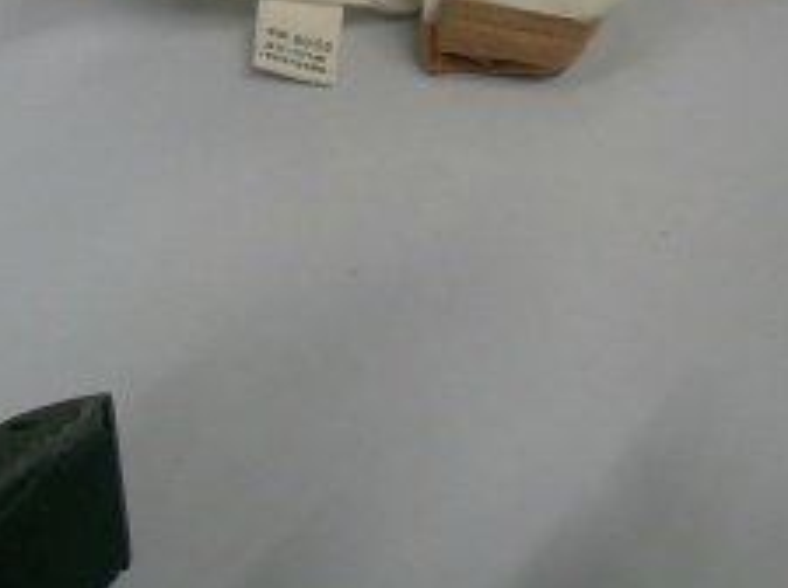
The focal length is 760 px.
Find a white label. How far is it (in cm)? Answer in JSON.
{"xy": [295, 54], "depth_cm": 18.0}
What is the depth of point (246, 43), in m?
0.19
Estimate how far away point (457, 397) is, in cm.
14.6
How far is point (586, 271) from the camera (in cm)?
16.7
